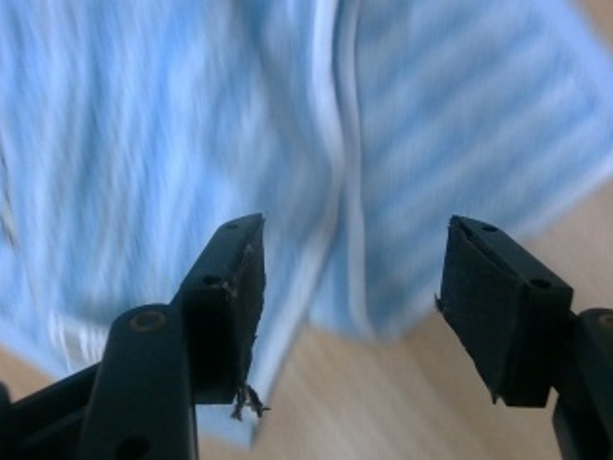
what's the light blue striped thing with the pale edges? it looks like a folded towel or cloth.
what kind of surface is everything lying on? a light, wood-look surface
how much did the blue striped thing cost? can't tell from the photo
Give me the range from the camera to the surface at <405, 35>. approx. 16.4 cm
